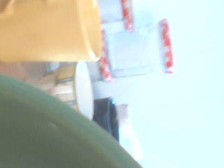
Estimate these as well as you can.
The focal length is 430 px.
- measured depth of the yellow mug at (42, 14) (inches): 17
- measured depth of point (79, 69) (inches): 21
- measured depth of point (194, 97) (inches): 35
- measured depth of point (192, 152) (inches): 40
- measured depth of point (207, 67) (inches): 32
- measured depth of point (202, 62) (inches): 32
